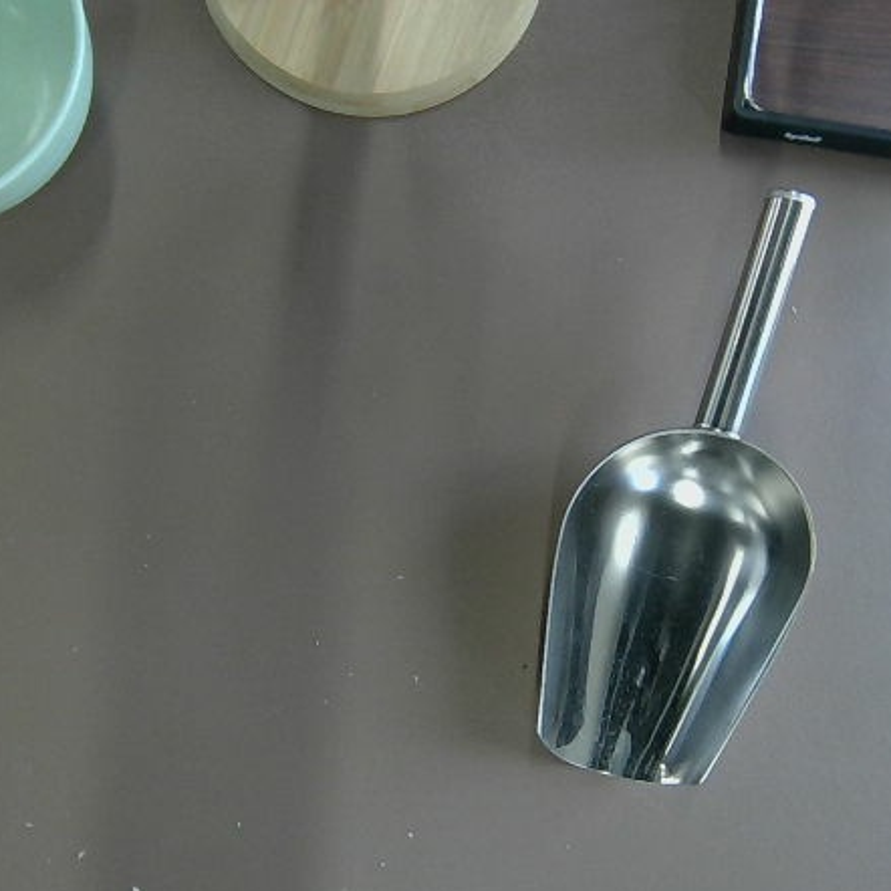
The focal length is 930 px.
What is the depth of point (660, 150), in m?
0.40
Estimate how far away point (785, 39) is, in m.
0.40
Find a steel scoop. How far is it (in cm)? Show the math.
Position in the image: (682, 605)
Edges: (619, 449), (813, 533)
Size in the image = √((813 - 619)² + (533 - 449)²) = 211 px
Actual size ≈ 8.0 cm
Distance = focal length × actual size / size in the image = 930 × 8.0 / 211 = 35.3 cm
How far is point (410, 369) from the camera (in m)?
0.40
